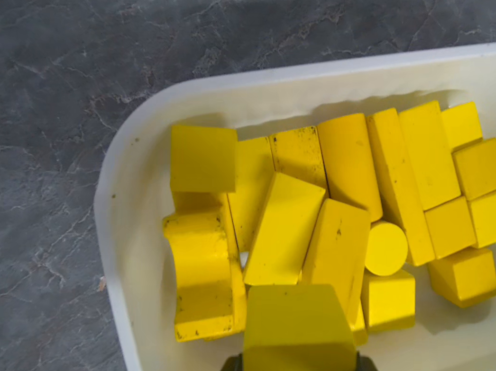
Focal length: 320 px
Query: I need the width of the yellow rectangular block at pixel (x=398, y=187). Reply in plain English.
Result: The estimated width of the yellow rectangular block at pixel (x=398, y=187) is 0.9 inches.
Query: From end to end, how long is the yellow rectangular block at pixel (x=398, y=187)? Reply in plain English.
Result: The overall length of the yellow rectangular block at pixel (x=398, y=187) works out to 3.5 inches.
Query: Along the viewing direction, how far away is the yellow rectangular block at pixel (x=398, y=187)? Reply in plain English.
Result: The depth of the yellow rectangular block at pixel (x=398, y=187) is 7.4 inches.
